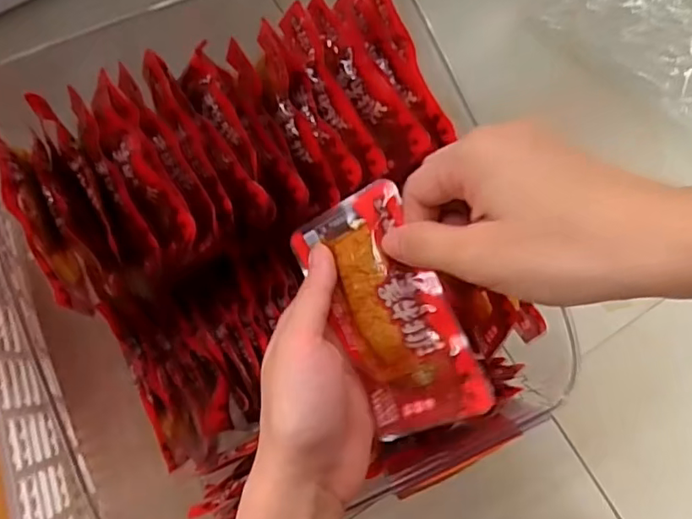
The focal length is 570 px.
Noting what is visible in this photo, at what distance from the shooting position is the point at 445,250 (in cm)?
22.0

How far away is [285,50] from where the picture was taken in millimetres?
330

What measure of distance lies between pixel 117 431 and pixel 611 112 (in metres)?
0.45

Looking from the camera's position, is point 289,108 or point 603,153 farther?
point 603,153

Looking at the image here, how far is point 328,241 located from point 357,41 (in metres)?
0.12

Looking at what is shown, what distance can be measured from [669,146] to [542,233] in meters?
0.34

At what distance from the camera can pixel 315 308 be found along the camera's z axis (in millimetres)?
263

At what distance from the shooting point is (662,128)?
0.46 m

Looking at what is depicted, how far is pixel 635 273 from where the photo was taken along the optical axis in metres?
0.19

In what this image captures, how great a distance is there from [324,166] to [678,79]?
0.32 m

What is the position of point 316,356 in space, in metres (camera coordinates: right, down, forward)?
(-0.013, 0.043, 0.253)

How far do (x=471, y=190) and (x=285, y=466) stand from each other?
139 mm

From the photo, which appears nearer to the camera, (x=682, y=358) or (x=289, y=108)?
(x=289, y=108)

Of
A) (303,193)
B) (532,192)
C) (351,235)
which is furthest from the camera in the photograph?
(303,193)

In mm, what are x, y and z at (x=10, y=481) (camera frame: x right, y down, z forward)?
(-175, 116, 303)

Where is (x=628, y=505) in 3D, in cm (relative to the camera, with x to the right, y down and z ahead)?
(21.7, 18.9, 43.2)

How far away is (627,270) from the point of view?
18.8cm

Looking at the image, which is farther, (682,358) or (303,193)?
(682,358)

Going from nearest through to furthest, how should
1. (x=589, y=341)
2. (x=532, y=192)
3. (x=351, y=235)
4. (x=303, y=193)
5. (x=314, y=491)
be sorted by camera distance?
(x=532, y=192) → (x=314, y=491) → (x=351, y=235) → (x=303, y=193) → (x=589, y=341)

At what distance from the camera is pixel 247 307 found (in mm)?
358

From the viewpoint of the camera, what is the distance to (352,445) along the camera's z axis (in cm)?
27.1

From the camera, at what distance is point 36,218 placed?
310 mm

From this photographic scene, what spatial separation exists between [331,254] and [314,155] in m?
0.07
